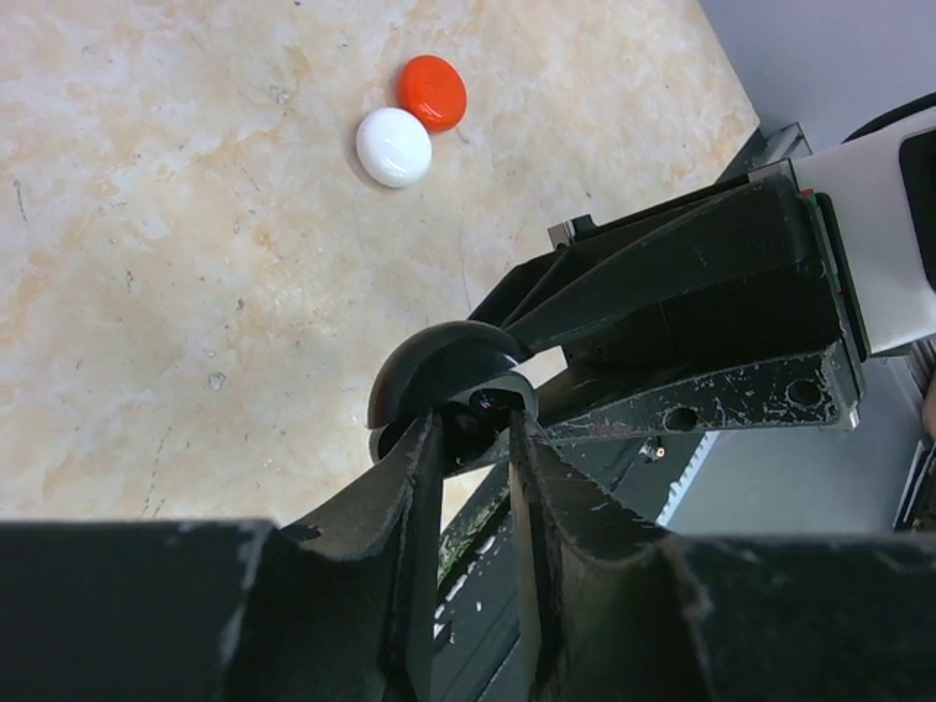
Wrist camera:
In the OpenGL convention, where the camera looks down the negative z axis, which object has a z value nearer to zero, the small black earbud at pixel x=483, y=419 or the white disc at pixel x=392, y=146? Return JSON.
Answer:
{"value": "the small black earbud"}
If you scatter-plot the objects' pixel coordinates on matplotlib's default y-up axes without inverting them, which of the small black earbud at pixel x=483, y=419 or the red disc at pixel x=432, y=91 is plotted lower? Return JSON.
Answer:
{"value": "the red disc"}
